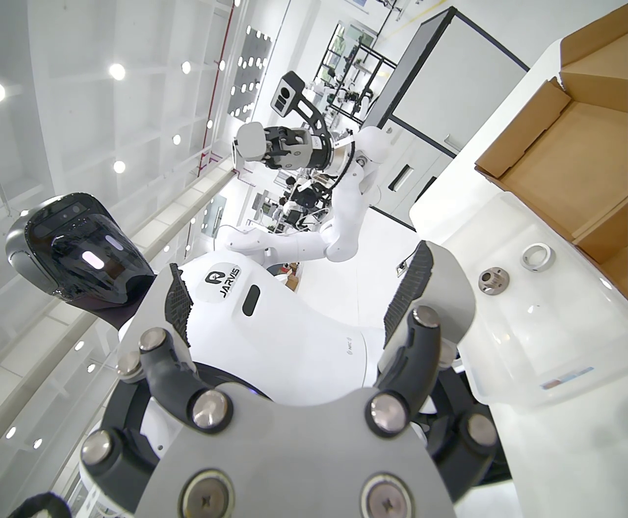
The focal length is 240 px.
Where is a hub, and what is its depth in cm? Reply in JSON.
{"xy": [493, 282], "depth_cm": 42.1}
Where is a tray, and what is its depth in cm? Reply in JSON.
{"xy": [515, 353], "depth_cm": 35.0}
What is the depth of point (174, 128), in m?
4.676
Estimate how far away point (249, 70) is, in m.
5.103
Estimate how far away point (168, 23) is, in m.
3.599
